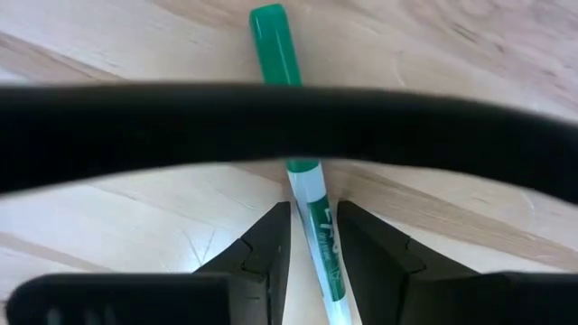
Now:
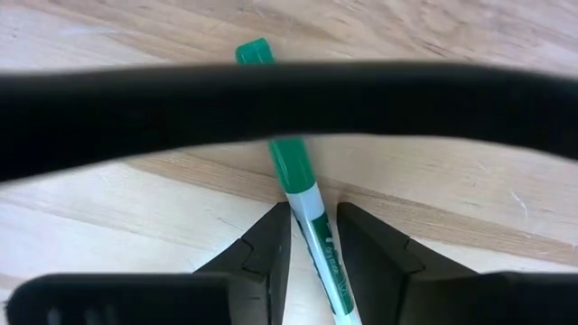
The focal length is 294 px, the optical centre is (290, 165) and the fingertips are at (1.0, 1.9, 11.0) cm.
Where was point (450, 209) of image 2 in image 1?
[457, 204]
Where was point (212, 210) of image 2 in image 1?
[213, 180]
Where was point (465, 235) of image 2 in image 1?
[470, 231]
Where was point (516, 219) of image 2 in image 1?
[523, 220]
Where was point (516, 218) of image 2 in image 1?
[523, 218]
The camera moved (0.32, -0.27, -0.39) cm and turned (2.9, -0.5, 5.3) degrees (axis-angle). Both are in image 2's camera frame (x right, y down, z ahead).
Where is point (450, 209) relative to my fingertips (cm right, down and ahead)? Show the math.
In image 1: (457, 204)
Lens distortion: small
With the camera's turn undone = (457, 204) rotated by (-2.9, 0.5, -5.3) degrees = (465, 204)
Disparity in x = 465 − 450 = 15 px
Pixels from centre = 465 − 290 = 175 px
Depth = (focal length × move right − pixels from centre × move ahead) / disparity = (294 × 0.32 − 175 × (-0.39)) / 15 = (94.08 − (-68.25)) / 15 = 162.33 / 15 = 10.8 cm
Right of the camera = (x − centre x) × depth / focal length = (450 − 290) × 10.8 / 294 = 5.9 cm
Down from the camera = (y − centre y) × depth / focal length = (209 − 165) × 10.8 / 294 = 1.6 cm
From the fingertips = (right, down, depth) − fingertips = (5.9, 1.6, 10.8) − (1.0, 1.9, 11.0) = (4.9, -0.3, -0.2) cm
Between the fingers? maybe
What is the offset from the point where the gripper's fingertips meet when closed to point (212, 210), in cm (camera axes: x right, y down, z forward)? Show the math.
In image 1: (213, 180)
Lens distortion: small
With the camera's turn undone = (213, 180) rotated by (-2.9, 0.5, -5.3) degrees = (218, 202)
Disparity in y = 202 − 210 = -8 px, too small to triangulate
Depth by eye ≈ 10.1 cm
Right of the camera = (x − centre x) × depth / focal length = (212 − 290) × 10.1 / 294 = -2.7 cm
Down from the camera = (y − centre y) × depth / focal length = (210 − 165) × 10.1 / 294 = 1.5 cm
From the fingertips = (right, down, depth) − fingertips = (-2.7, 1.5, 10.1) − (1.0, 1.9, 11.0) = (-3.7, -0.4, -0.9) cm
Between the fingers? maybe
